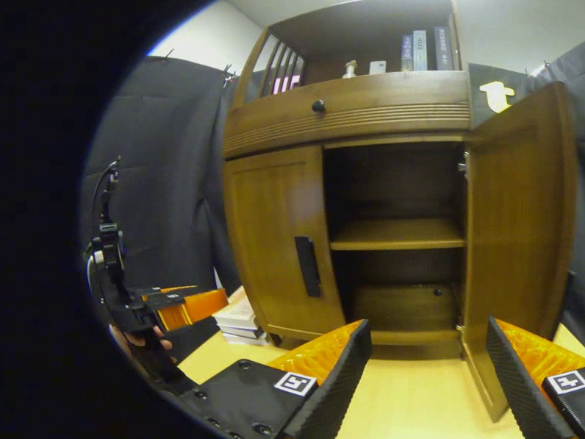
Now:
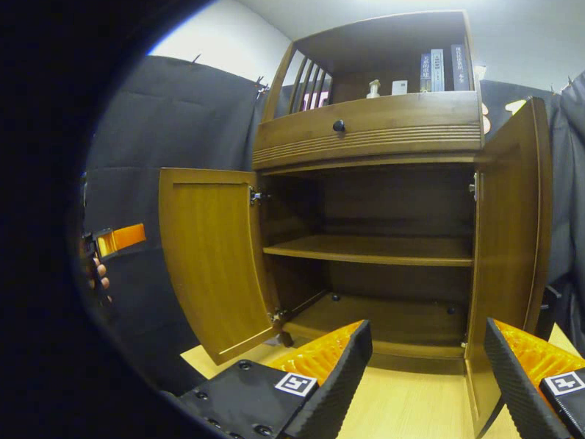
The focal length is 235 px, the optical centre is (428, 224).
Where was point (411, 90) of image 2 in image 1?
[391, 70]
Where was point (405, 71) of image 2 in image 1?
[382, 53]
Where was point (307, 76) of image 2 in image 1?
[279, 60]
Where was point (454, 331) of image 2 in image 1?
[446, 312]
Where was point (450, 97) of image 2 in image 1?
[436, 76]
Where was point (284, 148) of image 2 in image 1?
[259, 134]
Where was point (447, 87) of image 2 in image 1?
[430, 67]
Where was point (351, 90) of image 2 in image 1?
[325, 72]
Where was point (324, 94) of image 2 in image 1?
[295, 78]
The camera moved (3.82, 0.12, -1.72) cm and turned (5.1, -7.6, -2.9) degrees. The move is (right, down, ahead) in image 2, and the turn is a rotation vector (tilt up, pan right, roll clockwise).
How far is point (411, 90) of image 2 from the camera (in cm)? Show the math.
In image 1: (391, 70)
Lens distortion: too large to triangulate
Depth: about 67.2 cm
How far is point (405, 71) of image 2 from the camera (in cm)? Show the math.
In image 1: (382, 53)
Lens distortion: too large to triangulate
Depth: about 75.0 cm
